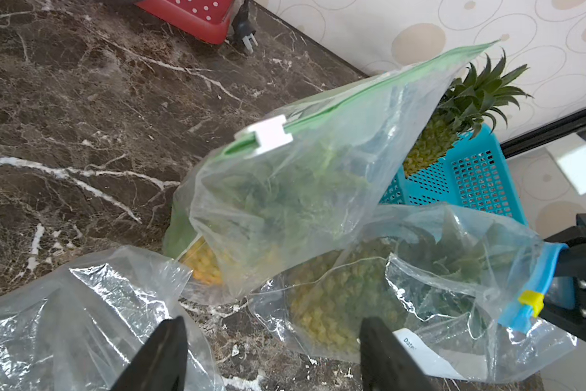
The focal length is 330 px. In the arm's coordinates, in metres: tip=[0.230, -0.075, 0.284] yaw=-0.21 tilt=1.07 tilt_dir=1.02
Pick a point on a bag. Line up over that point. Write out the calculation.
Bag: at (37, 355)
Going straight down, the gripper lands at: (127, 342)
Offset right in the image ≈ -0.056 m
Offset up in the image ≈ -0.007 m
Image right, in the arm's axes = (cos(yaw), sin(yaw)) = (cos(-0.21), sin(-0.21)) = (0.978, -0.208)
Image up, in the arm's axes = (-sin(yaw), cos(yaw)) = (0.208, 0.978)
Move = offset right × image right + offset up × image up = -0.056 × (0.978, -0.208) + (-0.007) × (0.208, 0.978) = (-0.056, 0.005) m
Goal = tip + move = (0.230, -0.075) + (-0.056, 0.005) = (0.174, -0.070) m
Distance to move = √((-0.056)² + 0.005²) = 0.056 m
Lined up already (within 0.02 m)? 0.056 ≥ 0.02, so no
